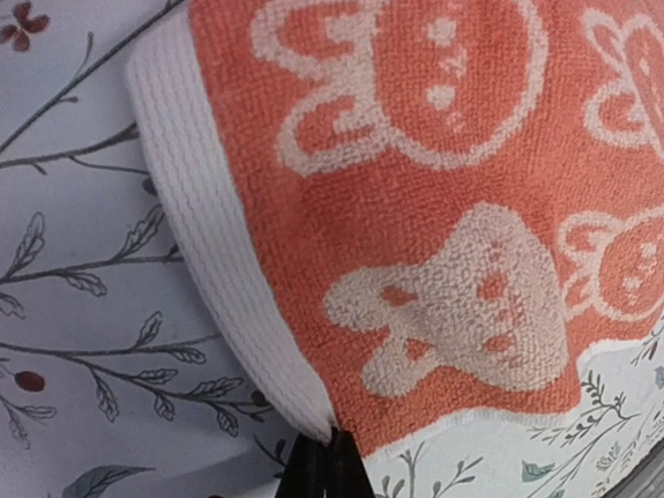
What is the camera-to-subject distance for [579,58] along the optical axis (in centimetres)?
7.3

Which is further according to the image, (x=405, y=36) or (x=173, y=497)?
(x=173, y=497)

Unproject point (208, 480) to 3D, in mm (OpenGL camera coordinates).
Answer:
(-32, -61, -88)

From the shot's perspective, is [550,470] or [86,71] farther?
[550,470]

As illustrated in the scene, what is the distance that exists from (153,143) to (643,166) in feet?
0.406

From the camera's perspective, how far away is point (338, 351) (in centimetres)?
8.6

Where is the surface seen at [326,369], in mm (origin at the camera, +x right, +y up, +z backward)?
(-1, -27, -87)

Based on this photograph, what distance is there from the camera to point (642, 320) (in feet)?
0.375

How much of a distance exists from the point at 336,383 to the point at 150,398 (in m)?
0.044

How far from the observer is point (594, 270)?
0.337 feet

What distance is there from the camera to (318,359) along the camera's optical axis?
8.6 cm

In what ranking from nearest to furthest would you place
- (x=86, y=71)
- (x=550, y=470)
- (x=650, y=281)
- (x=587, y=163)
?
1. (x=86, y=71)
2. (x=587, y=163)
3. (x=650, y=281)
4. (x=550, y=470)

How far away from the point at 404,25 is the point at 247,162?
0.039m

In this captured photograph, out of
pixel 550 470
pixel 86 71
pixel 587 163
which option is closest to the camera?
pixel 86 71

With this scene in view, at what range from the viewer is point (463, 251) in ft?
0.266

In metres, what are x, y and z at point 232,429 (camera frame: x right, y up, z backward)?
(-0.024, -0.044, -0.088)

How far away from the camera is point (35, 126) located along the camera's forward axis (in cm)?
6.2

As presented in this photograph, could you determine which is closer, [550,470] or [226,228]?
[226,228]

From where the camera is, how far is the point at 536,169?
83mm

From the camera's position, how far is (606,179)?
8.7cm

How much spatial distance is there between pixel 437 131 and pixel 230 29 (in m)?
0.044

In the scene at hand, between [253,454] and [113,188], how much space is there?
0.237 feet

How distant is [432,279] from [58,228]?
0.080m
